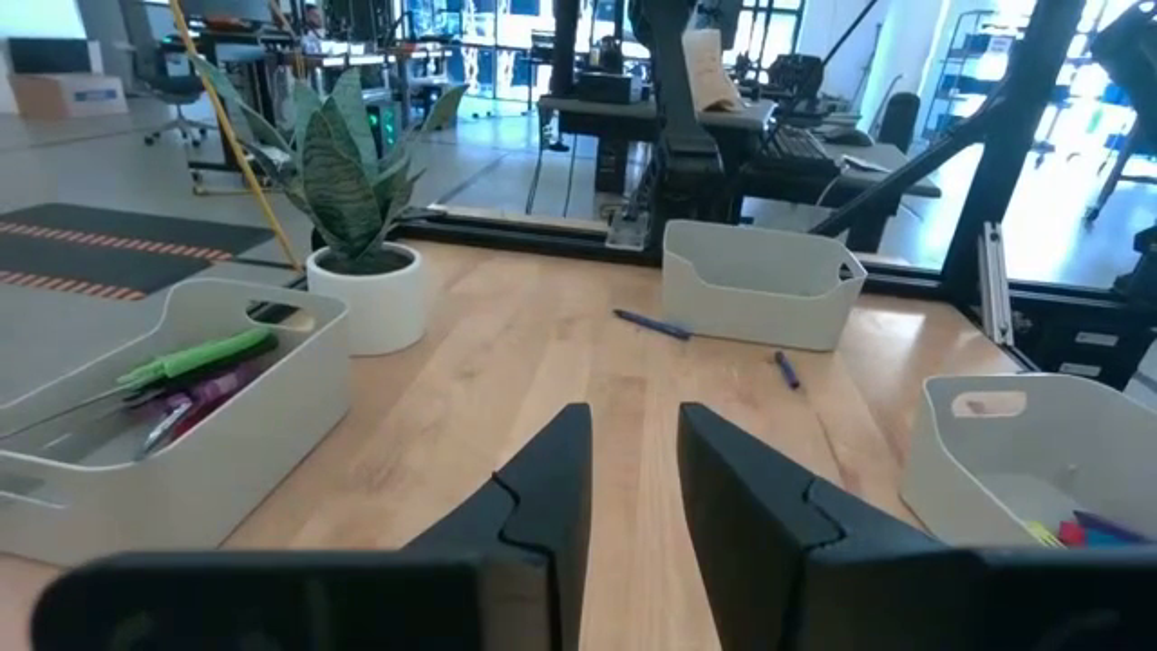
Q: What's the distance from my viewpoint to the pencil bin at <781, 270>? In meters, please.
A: 0.661
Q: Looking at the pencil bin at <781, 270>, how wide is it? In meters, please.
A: 0.183
